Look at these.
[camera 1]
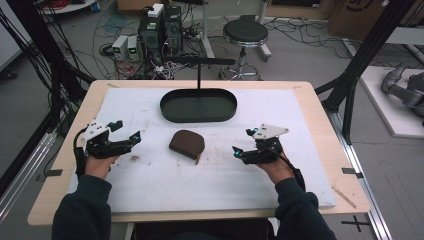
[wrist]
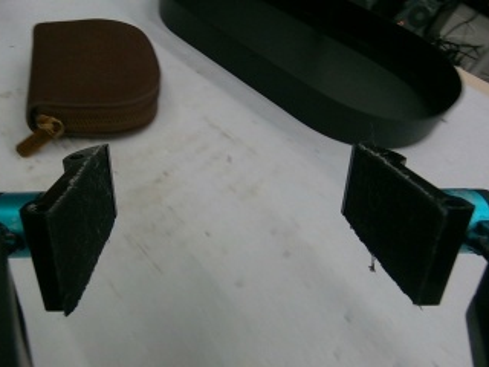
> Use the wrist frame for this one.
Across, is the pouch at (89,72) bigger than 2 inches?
yes
